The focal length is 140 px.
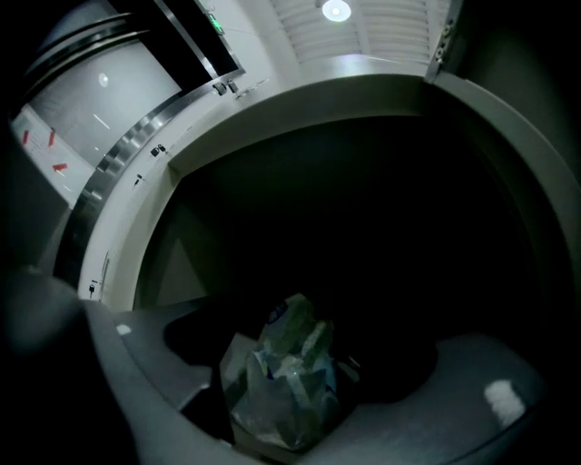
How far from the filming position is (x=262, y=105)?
0.232ft

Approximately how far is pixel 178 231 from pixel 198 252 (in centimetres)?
4.0

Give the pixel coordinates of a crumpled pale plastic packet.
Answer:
[286,382]

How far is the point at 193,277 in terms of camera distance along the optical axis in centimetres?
15.4

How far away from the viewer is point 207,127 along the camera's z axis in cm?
9.1

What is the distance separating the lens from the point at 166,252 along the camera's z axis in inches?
4.82

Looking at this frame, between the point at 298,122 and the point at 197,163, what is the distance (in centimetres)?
10.3

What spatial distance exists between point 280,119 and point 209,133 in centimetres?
6.5

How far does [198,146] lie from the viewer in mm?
99

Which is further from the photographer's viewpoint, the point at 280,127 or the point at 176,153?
the point at 176,153

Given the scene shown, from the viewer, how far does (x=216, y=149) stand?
3.81 inches

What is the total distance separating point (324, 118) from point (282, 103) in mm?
28

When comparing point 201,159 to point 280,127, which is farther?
point 201,159

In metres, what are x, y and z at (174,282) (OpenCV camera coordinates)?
(-0.139, 0.062, 0.127)

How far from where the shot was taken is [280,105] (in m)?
0.068

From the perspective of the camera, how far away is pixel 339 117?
66 mm

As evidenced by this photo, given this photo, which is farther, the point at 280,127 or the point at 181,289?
the point at 181,289

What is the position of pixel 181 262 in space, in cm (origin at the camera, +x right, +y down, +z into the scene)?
(-13.7, 4.0, 14.0)
